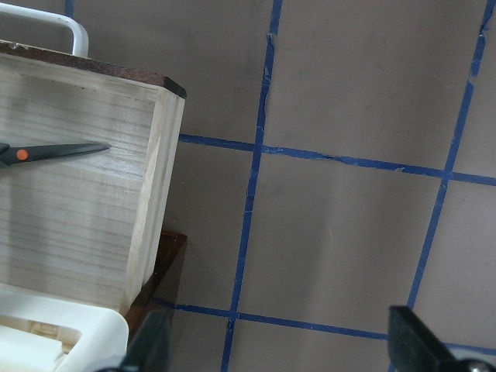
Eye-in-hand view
Approach-axis distance from fingertips to the scissors at [11, 155], please. Use cm. -> 19.5 centimetres
Is the white bar handle less than 10 centimetres away from the gripper tips or not? (Y/N) -> N
If the end effector should aim straight at the scissors at [11, 155], what in-plane move is needed? Use cm. -> left by 24.4 centimetres; up by 7.1 centimetres
